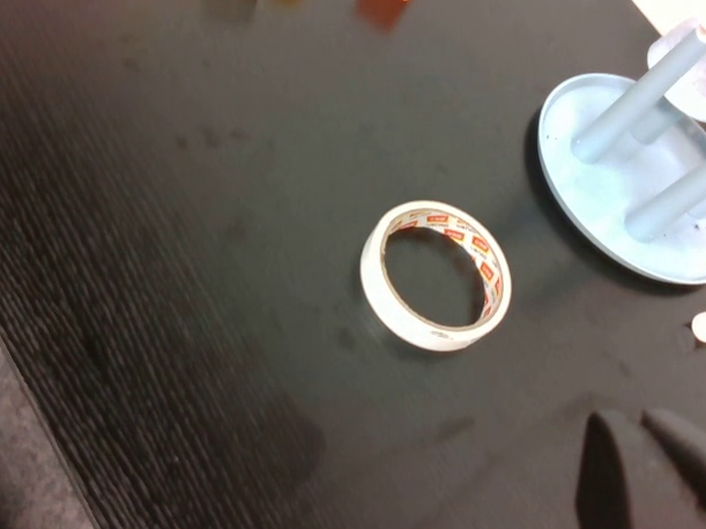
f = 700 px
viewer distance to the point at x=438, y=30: 507 mm
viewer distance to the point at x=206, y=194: 379 mm
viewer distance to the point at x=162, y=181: 373 mm
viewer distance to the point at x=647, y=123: 513 mm
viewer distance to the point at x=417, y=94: 471 mm
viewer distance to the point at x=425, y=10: 512 mm
